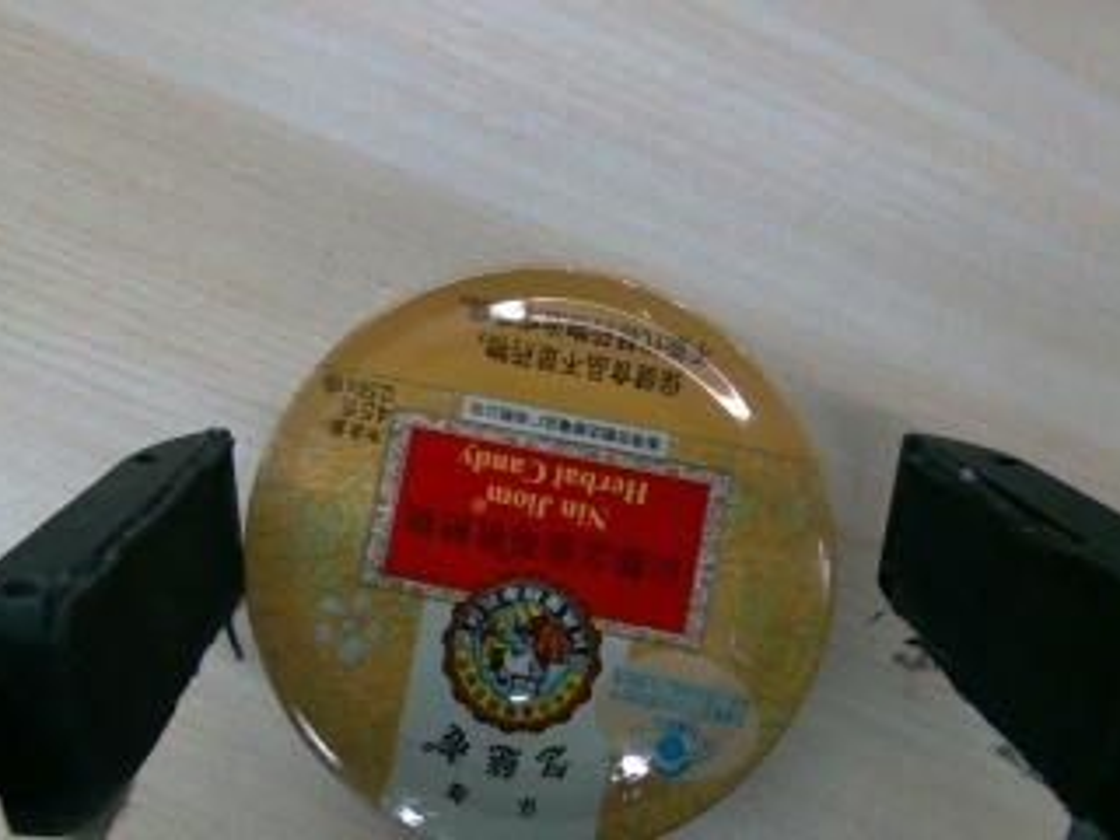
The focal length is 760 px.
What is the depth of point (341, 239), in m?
0.117
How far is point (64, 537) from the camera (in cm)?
6.7
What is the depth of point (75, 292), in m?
0.117
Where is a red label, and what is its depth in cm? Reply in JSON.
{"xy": [509, 509], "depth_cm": 8.6}
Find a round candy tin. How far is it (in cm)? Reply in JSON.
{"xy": [540, 540], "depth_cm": 8.6}
